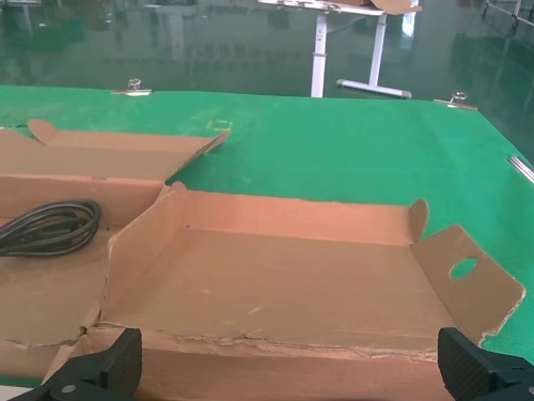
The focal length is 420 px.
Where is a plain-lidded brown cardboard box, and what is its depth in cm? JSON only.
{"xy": [267, 303], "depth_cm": 30.2}
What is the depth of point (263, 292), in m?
0.31
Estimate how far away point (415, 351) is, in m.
0.24
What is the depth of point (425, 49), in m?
3.26
